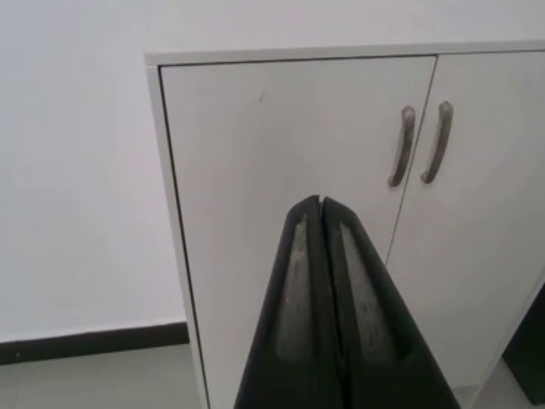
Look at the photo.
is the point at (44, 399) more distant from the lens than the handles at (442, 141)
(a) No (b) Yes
(b)
